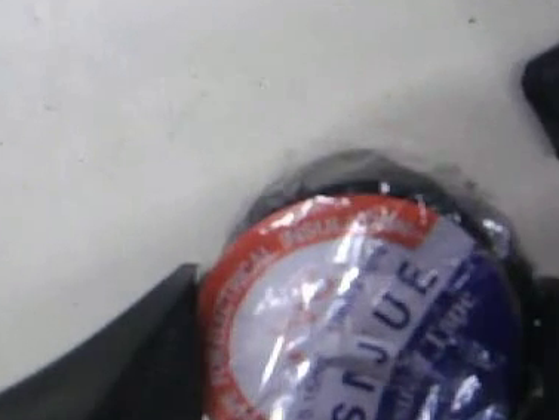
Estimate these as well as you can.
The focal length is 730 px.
Could you check which is nearer to the camera, the surface at (349, 371) or the surface at (294, 119)?
=> The surface at (349, 371).
Ranking the surface at (525, 66) and the surface at (276, 408) by distance from the camera, which comes out farther?
=> The surface at (525, 66).
Give me the range from the camera to the surface at (100, 143).
=> About 16.3 centimeters.
Between the surface at (352, 0) and the surface at (349, 371), what's the distance?
=> About 8.4 centimeters.
Is the surface at (352, 0) farther from the camera than the surface at (497, 340), or is it the other way around?
=> The surface at (352, 0).
How far is the surface at (525, 66) away from the surface at (276, 408)?
=> About 9.6 centimeters.
Not the pixel distance, the real one: how far is the surface at (294, 119) from the surface at (497, 340)?
=> About 6.7 centimeters.
